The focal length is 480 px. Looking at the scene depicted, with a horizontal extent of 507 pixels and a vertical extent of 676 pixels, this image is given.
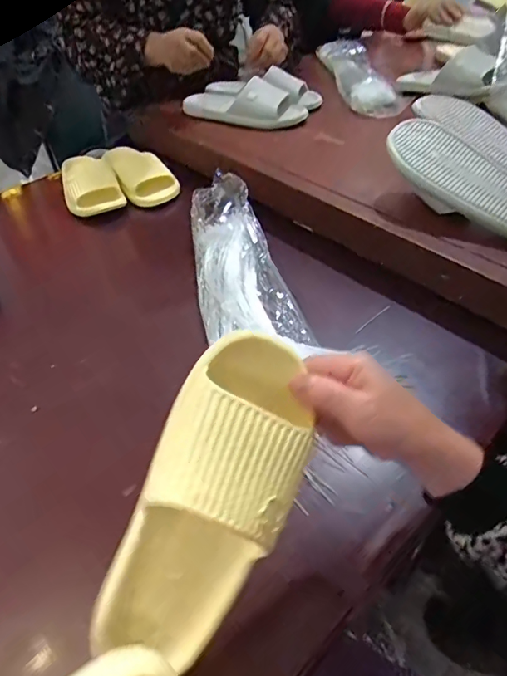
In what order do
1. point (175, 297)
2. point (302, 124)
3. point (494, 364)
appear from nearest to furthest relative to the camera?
point (494, 364) < point (175, 297) < point (302, 124)

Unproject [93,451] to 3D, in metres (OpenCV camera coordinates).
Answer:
(-0.187, 0.133, 0.562)

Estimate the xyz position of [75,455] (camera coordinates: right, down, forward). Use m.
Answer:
(-0.209, 0.138, 0.561)

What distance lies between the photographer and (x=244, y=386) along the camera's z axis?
348 millimetres

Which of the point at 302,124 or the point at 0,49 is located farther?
the point at 0,49

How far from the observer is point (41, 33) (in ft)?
4.71

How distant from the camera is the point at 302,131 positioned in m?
0.98

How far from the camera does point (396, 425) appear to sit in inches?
13.37

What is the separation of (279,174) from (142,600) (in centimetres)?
68.5

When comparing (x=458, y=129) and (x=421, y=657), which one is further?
(x=421, y=657)

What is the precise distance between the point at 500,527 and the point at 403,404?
0.12m

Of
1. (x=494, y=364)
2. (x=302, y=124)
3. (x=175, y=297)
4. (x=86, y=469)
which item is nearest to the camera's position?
(x=86, y=469)

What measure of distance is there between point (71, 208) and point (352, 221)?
0.54m

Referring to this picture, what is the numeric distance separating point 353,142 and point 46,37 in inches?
44.29

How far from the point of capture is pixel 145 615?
346mm

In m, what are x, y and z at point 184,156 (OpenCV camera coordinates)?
(-0.138, -0.366, 0.968)

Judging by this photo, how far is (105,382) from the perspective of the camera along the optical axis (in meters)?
0.61

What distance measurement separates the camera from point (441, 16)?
1.00 meters

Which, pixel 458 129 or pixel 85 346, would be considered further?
pixel 458 129

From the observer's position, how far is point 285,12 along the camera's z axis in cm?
120.7

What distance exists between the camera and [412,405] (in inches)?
13.47

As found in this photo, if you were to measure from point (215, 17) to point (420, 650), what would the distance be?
1.50 m

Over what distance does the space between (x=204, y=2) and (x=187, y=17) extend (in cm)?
5.4
